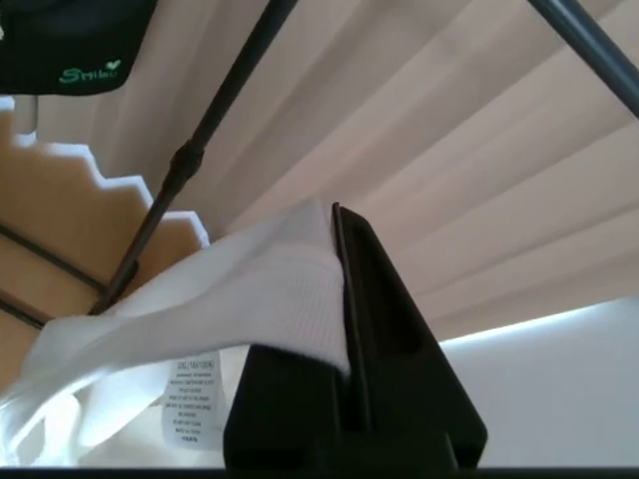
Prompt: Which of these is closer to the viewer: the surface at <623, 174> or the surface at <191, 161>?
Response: The surface at <191, 161>

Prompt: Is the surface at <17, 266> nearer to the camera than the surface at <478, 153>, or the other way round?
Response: The surface at <478, 153>

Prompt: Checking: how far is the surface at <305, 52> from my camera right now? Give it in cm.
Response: 84.3 centimetres

